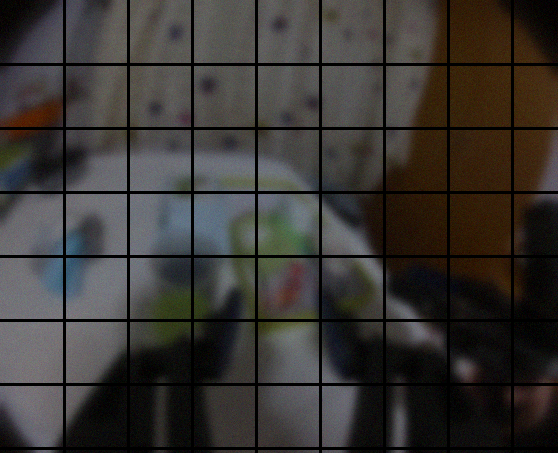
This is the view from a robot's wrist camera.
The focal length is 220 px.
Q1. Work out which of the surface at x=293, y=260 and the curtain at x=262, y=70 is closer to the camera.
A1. The surface at x=293, y=260 is the nearer one.

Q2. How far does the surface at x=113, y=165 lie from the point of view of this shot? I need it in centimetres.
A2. Looks like 39.7 centimeters.

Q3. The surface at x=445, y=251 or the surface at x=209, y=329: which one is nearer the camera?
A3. Looks like the surface at x=209, y=329.

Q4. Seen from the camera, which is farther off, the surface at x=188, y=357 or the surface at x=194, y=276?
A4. It would be the surface at x=194, y=276.

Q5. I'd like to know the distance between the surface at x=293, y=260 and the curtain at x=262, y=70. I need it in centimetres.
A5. ~69.7 centimeters

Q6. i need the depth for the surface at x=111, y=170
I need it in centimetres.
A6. Somewhere near 37.9 centimeters.

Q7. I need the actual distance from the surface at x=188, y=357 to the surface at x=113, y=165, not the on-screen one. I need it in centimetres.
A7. ~55.4 centimeters

